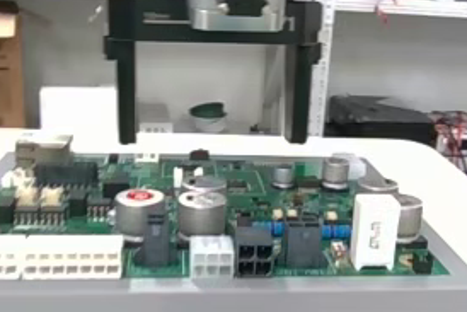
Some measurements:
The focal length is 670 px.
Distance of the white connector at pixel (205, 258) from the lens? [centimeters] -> 22.6cm
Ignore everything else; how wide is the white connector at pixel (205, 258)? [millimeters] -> 15mm
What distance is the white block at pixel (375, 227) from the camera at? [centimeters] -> 24.2cm
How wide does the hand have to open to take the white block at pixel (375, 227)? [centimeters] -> 1.5cm
